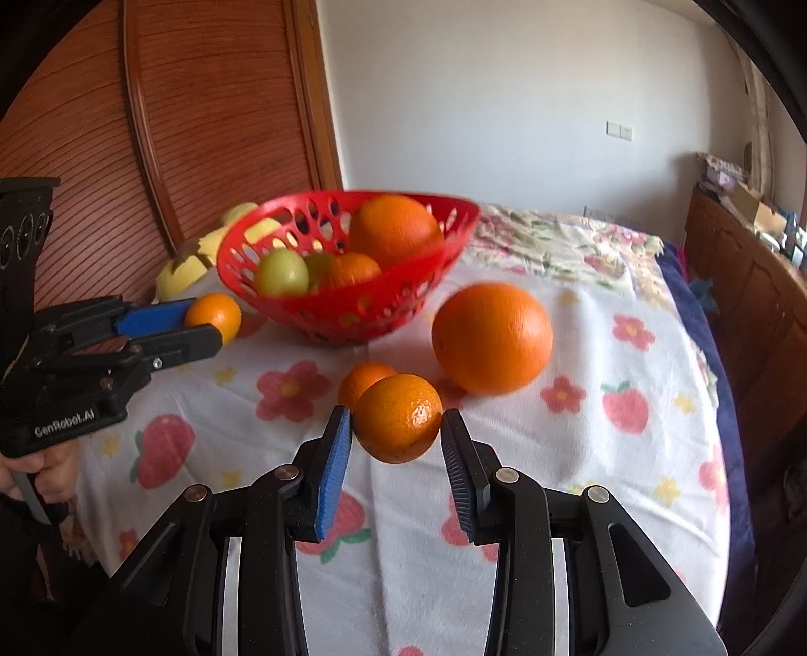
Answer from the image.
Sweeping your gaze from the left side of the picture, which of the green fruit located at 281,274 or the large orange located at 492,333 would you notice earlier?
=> The green fruit.
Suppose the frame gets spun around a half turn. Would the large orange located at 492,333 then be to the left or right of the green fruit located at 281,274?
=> Left.
